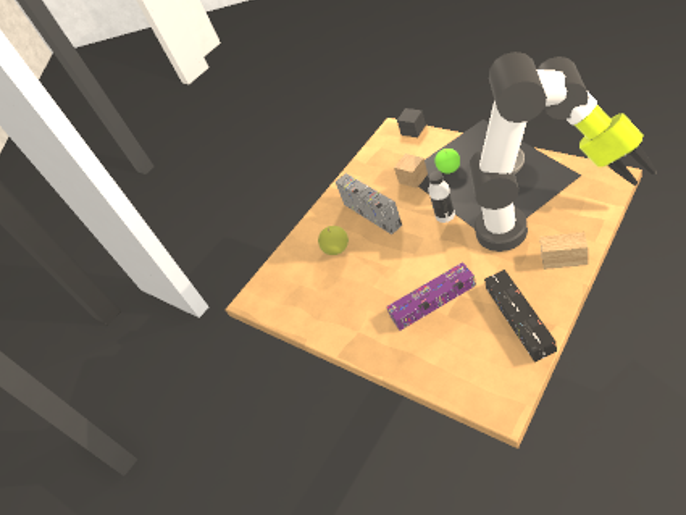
Estimate the camera's range to point (615, 491). Tell me briefly. Answer: 161.1 cm.
Who's farther from the camera here, the bottle at (441, 197) or the box at (520, 315)? Tell me briefly. Answer: The bottle is deeper.
How far is the block at (564, 251) from where the picture was taken? Tell me briefly. Answer: 119.9 cm.
Depth difference? point (441, 113) vs. point (549, 347). Tell me briefly. Answer: Point (441, 113) is farther by 171.5 cm.
What is the depth value of point (577, 299)? Tell me briefly. Answer: Estimated at 118.2 cm.
